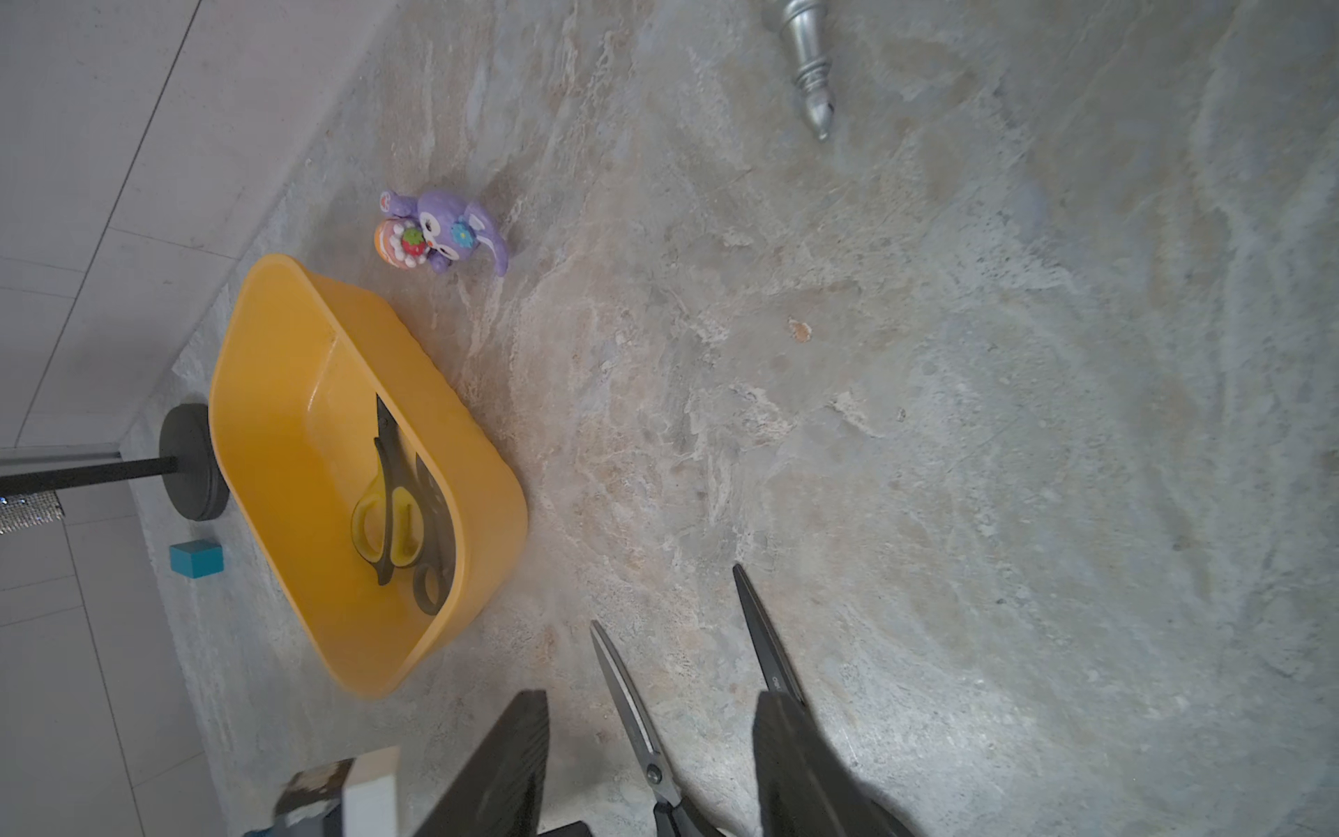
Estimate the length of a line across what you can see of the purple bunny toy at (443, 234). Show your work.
True span ≈ 4.9 cm
Opposite edges: (441, 273), (446, 192)
Span in the image = sqrt((446 - 441)^2 + (273 - 192)^2) = 81 px
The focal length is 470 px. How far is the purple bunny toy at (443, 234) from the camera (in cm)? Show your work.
Distance from the camera = focal length * true span / span in the image = 470 * 4.9 / 81 = 28.4 cm
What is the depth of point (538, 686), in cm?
30.7
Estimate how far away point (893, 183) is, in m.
0.19
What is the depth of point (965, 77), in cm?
18.0
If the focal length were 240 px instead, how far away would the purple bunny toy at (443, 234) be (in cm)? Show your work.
Distance from the camera = focal length * true span / span in the image = 240 * 4.9 / 81 = 14.5 cm
